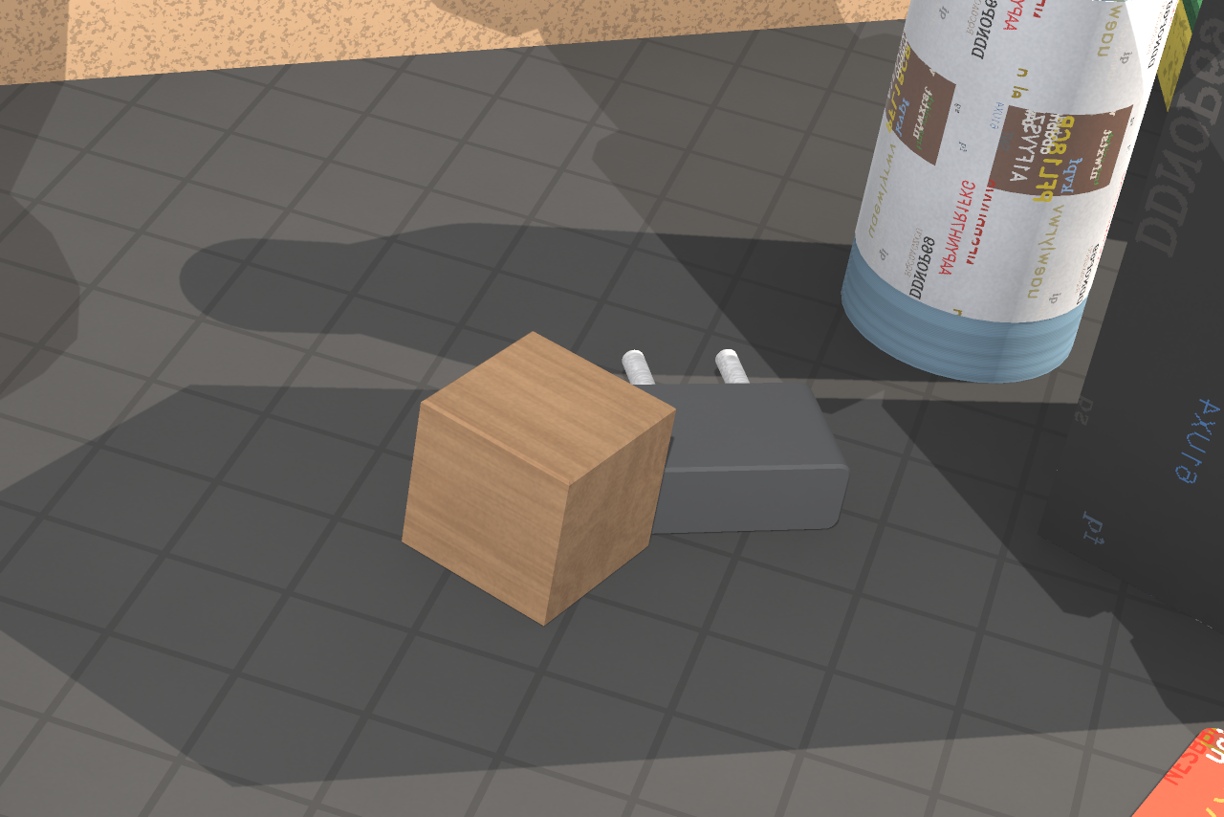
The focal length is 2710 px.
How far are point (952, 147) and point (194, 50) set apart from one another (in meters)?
0.179

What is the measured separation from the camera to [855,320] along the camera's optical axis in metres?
0.559

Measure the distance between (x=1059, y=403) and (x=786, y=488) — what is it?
8.2cm

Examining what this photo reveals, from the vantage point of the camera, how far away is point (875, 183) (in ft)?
1.792

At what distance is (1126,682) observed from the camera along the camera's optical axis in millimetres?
479

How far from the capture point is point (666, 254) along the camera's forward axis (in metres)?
0.571

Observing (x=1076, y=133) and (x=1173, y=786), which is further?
(x=1076, y=133)

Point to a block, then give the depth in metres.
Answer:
(536, 475), 0.452 metres

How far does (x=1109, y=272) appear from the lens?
59.3cm

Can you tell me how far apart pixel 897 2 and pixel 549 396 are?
244 millimetres

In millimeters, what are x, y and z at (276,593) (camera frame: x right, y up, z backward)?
(-57, -32, -463)

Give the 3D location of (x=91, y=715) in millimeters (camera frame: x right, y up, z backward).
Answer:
(-83, -49, -432)

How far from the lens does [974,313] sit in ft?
1.771

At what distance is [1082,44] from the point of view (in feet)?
1.658

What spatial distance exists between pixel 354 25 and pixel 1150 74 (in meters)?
0.188

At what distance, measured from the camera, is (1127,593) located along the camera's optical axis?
1.640 ft

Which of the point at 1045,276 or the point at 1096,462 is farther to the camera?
the point at 1045,276
